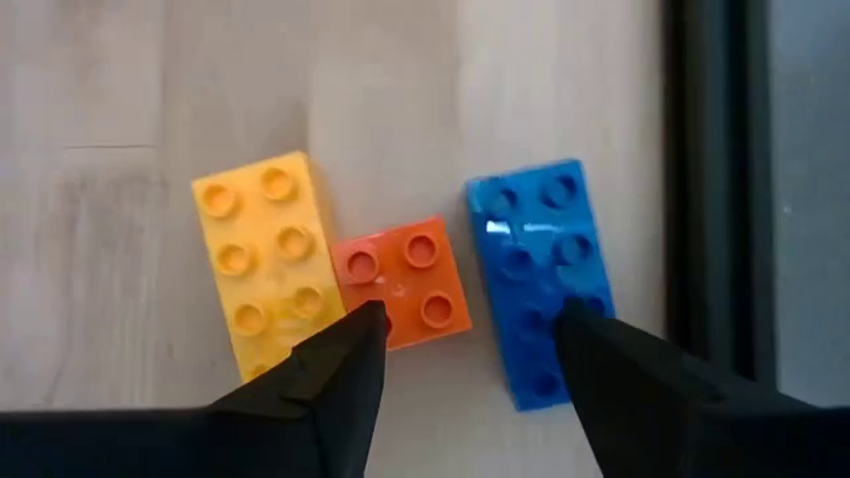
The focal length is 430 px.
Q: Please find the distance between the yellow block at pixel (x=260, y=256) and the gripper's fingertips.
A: 5.3 cm
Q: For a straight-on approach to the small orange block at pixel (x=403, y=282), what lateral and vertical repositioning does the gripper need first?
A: 1.6 cm left and 0.9 cm up
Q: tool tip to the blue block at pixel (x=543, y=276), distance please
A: 2.1 cm
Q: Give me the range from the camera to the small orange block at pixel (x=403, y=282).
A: 10.7 cm
